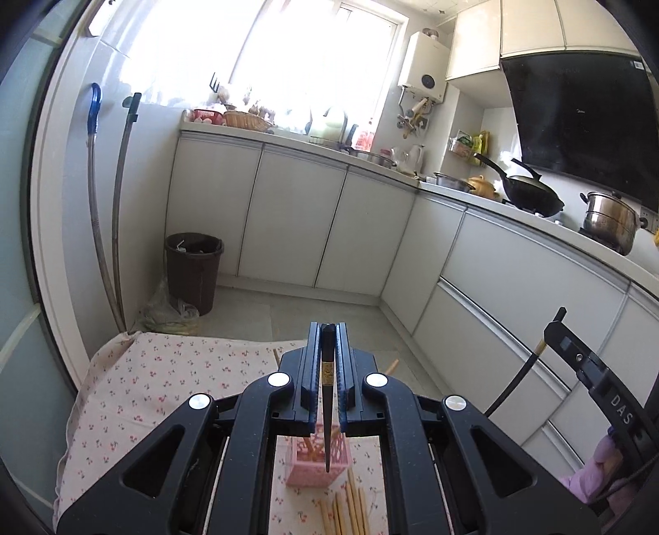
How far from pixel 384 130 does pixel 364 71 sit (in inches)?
20.02

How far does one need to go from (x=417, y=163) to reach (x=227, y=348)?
164.3 cm

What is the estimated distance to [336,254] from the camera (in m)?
1.305

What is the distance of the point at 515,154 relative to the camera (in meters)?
1.125

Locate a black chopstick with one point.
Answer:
(326, 403)

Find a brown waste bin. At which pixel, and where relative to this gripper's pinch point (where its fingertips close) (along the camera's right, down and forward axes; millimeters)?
(192,272), offset (-517, -22, 736)

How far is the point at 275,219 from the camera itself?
1.149 metres

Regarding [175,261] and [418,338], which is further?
[418,338]

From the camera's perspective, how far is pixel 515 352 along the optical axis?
0.610 metres

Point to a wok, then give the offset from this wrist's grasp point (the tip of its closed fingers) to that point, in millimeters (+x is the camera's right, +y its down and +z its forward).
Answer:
[527,194], offset (822, -345, 650)

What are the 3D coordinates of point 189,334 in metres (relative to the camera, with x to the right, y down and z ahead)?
(-0.534, 0.252, 0.845)

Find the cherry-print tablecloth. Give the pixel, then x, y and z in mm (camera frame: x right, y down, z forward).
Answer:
(165, 387), at (-306, 222, 363)

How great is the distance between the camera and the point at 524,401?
520 millimetres

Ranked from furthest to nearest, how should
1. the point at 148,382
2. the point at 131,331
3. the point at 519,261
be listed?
the point at 131,331
the point at 519,261
the point at 148,382

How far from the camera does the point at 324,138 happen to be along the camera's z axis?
4.705ft

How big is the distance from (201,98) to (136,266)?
88.7cm

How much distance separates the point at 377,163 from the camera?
130.7 centimetres

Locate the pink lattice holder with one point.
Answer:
(319, 467)

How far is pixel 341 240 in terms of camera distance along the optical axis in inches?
50.23

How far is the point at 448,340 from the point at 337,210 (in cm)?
77.5

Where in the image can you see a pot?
(610,220)

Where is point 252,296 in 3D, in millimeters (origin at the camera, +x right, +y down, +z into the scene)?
(-394, 142, 1261)

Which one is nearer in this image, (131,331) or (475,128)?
(131,331)
